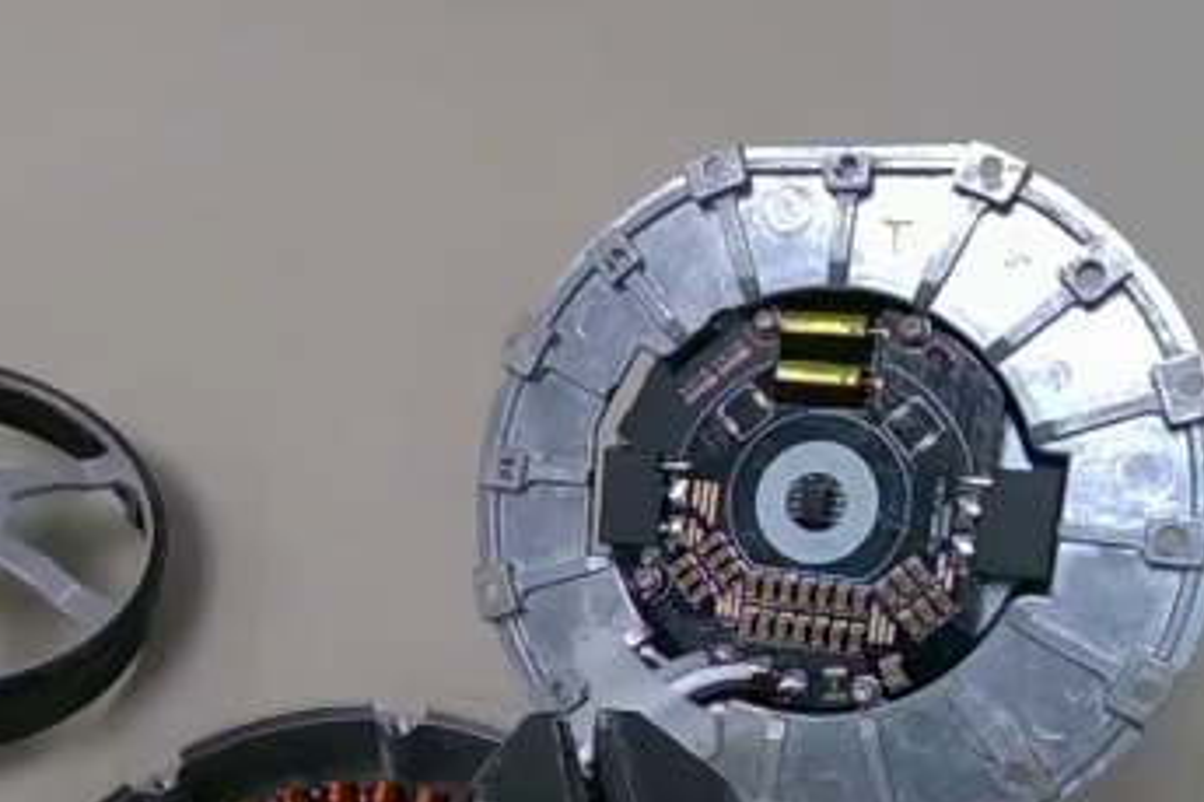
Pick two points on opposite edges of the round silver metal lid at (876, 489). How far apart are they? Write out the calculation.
Actual span ≈ 8.8 cm
Edges: (550, 296), (1182, 671)
Span in the image = √((1182 - 550)² + (671 - 296)²) = 735 px
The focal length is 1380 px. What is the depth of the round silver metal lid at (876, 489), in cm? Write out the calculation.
Distance = focal length × actual span / span in the image = 1380 × 8.8 / 735 = 16.5 cm
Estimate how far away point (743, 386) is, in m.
0.177
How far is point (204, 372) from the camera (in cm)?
25.9
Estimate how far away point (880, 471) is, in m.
0.169
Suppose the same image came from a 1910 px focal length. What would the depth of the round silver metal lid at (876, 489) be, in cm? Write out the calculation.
Distance = focal length × actual span / span in the image = 1910 × 8.8 / 735 = 22.9 cm
